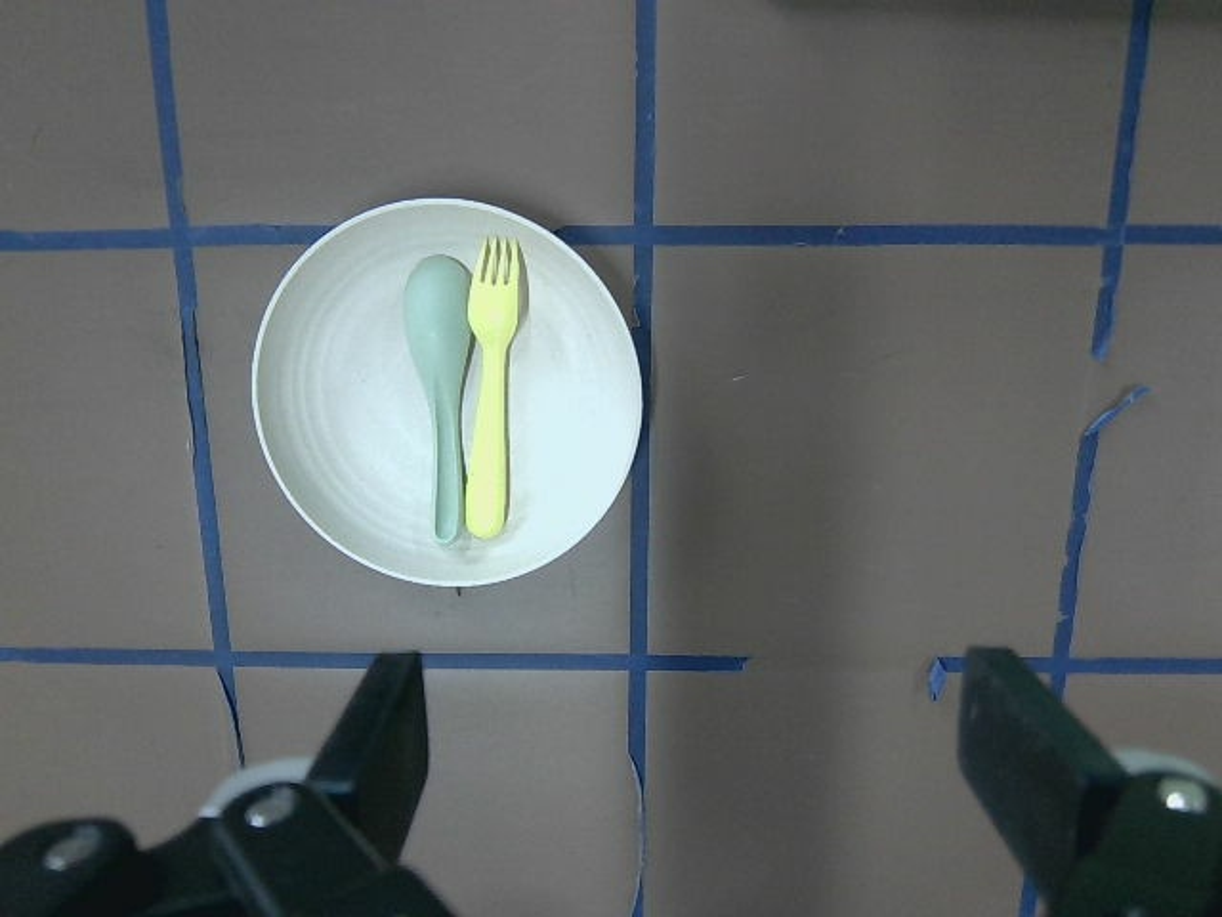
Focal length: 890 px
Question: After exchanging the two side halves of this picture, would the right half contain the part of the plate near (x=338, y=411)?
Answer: Yes.

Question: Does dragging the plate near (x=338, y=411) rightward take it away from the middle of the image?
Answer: No.

